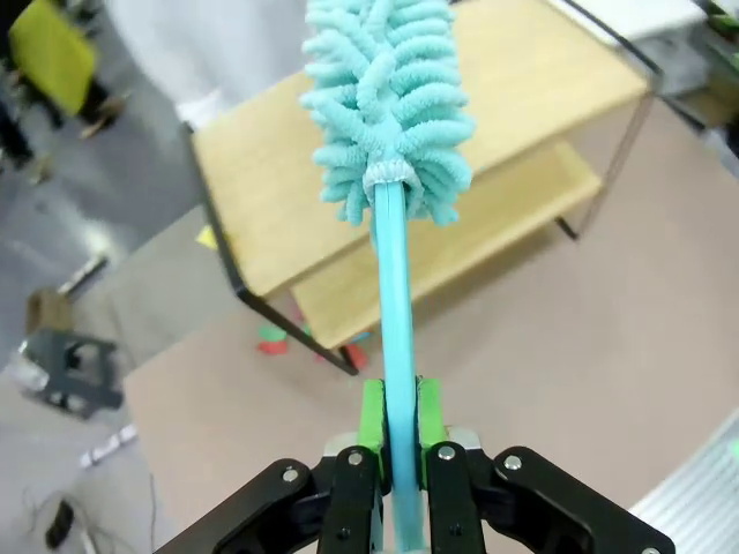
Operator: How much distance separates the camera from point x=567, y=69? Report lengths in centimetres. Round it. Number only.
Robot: 31
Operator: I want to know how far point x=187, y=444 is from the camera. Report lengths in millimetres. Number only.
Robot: 604
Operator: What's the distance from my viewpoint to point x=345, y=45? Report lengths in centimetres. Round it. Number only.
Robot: 12
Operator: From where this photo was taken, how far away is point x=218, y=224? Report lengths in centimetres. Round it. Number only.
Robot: 31
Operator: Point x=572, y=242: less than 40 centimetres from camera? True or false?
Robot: False.
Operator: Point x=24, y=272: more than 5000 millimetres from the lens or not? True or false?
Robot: False.
